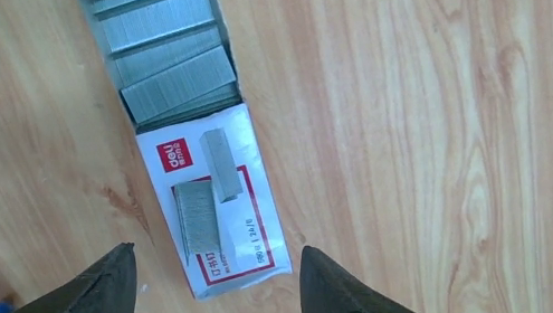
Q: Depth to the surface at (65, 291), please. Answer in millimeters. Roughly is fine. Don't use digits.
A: ninety-seven millimetres
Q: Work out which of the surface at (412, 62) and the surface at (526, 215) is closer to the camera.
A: the surface at (412, 62)
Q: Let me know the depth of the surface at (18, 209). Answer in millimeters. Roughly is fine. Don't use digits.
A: one hundred sixty-seven millimetres
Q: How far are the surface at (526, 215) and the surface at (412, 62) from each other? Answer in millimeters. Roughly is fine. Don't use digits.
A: eighty-two millimetres
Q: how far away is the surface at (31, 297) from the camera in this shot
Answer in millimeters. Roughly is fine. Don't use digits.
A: one hundred seventy-eight millimetres
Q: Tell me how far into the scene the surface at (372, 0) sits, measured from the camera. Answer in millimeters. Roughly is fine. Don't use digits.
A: one hundred sixty-eight millimetres
